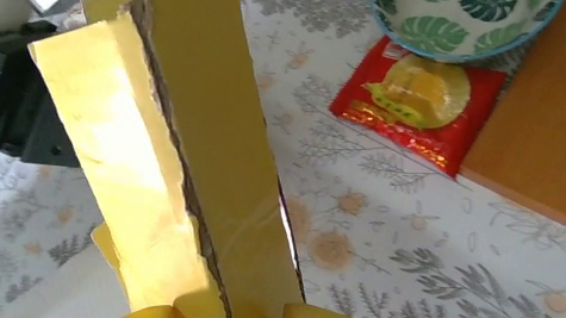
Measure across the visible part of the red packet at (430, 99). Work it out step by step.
Actual size ≈ 9.9 cm
Edges: (361, 63), (481, 126)
Size in the image = √((481 - 361)² + (126 - 63)²) = 136 px
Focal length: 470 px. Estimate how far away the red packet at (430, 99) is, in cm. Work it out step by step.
Depth = focal length × actual size / size in the image = 470 × 9.9 / 136 = 34.2 cm
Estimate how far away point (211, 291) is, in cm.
8.0
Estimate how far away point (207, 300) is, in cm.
8.1
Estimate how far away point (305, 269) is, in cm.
34.2
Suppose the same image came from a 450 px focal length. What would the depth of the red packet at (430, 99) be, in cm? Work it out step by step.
Depth = focal length × actual size / size in the image = 450 × 9.9 / 136 = 32.8 cm
